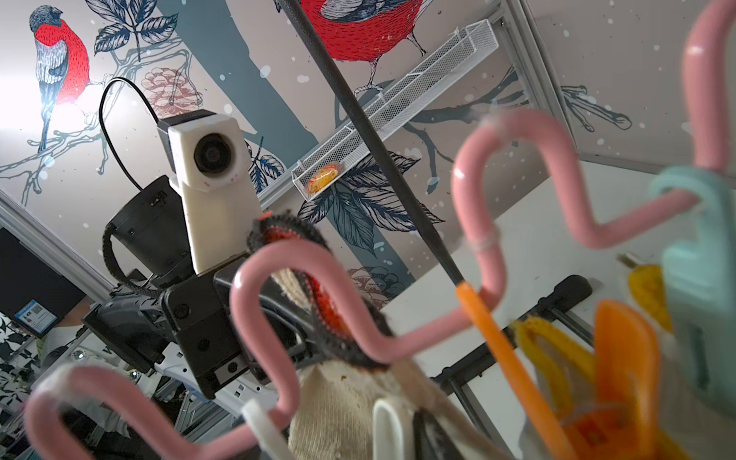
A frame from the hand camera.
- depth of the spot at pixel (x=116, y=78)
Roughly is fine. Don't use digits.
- Five hundred eighty-one millimetres.
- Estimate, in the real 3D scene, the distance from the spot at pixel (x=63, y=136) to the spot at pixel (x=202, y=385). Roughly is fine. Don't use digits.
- Seven hundred four millimetres.
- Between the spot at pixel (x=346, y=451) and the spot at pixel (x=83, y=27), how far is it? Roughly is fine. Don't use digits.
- Seven hundred seventy-nine millimetres.
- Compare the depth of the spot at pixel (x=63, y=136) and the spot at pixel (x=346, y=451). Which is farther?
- The spot at pixel (x=63, y=136).
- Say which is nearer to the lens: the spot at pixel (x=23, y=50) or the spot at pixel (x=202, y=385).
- The spot at pixel (x=202, y=385).
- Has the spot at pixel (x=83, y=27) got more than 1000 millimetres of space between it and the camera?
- No.
